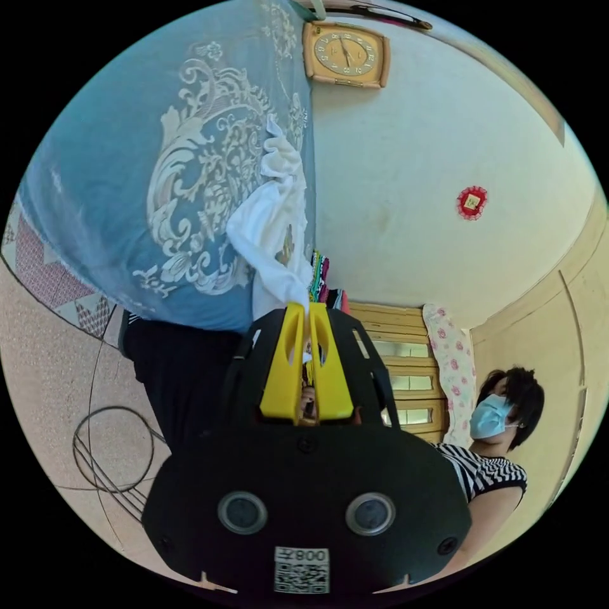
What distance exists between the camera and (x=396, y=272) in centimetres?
164.3

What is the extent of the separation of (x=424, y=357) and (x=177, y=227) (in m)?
2.373

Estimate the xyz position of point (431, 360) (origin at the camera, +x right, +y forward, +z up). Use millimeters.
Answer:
(1491, 1786, -616)

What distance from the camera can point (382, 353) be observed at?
6.392 ft

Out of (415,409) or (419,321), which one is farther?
(419,321)

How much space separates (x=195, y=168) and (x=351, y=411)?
24.2 centimetres

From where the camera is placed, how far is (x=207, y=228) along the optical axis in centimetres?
17.8

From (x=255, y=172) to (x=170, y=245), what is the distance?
0.235 meters

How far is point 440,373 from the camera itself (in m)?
1.637

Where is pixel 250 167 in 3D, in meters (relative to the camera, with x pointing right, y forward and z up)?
(-0.099, 0.246, 0.249)

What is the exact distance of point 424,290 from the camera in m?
1.793

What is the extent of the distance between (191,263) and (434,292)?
7.556 ft

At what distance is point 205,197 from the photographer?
0.161m

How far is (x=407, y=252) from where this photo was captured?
4.551 feet

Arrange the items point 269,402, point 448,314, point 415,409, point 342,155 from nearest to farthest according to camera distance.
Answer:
point 269,402
point 342,155
point 415,409
point 448,314

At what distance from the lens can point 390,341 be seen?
6.403ft

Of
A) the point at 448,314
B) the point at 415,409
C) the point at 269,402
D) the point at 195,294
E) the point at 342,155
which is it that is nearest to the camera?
the point at 269,402

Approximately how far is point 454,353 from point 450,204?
1.726 meters

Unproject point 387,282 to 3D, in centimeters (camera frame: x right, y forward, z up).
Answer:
(87.4, 181.8, 29.2)

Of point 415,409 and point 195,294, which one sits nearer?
point 195,294

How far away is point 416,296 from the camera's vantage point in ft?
6.335

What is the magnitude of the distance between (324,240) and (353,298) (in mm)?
980
